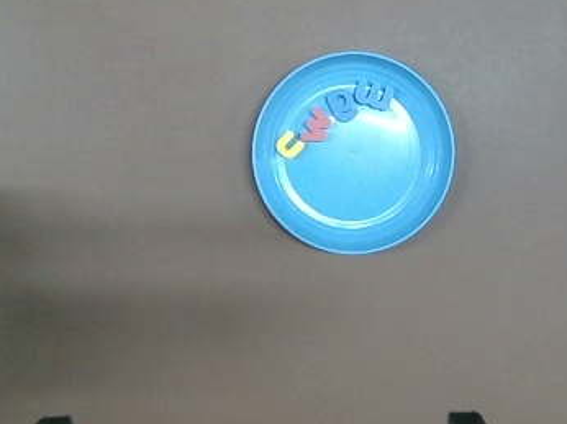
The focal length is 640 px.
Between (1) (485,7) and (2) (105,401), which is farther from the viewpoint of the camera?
(2) (105,401)

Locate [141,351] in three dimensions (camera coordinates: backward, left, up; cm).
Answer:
(-67.4, 14.8, -14.6)

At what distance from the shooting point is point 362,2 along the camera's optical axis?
0.620 meters

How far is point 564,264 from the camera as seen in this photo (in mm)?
638

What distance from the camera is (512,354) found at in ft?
2.139

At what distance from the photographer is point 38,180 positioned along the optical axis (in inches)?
25.98

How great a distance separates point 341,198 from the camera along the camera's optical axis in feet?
2.092

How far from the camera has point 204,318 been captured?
2.186 feet

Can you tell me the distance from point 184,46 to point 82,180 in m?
0.173

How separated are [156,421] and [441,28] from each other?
1.647ft

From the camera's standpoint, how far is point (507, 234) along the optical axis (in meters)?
0.638

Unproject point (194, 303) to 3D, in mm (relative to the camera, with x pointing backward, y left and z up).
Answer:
(-665, 92, -95)

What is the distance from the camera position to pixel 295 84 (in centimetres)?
62.1

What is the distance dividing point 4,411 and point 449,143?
544mm

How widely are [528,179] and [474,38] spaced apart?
0.152 metres

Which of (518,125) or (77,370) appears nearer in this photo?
(518,125)

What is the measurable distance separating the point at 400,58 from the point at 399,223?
16.5 cm

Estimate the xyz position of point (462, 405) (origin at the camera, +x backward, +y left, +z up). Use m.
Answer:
(-0.661, -0.188, -0.202)

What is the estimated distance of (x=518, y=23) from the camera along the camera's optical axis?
614 millimetres

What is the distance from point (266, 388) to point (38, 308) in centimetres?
25.3
